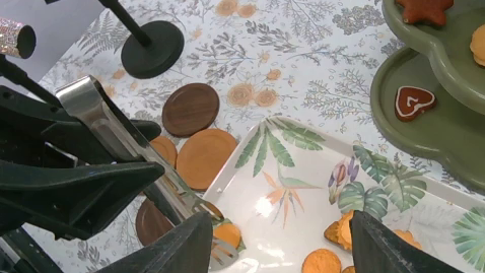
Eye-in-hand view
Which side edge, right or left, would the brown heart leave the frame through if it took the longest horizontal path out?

left

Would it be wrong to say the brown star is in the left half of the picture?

yes

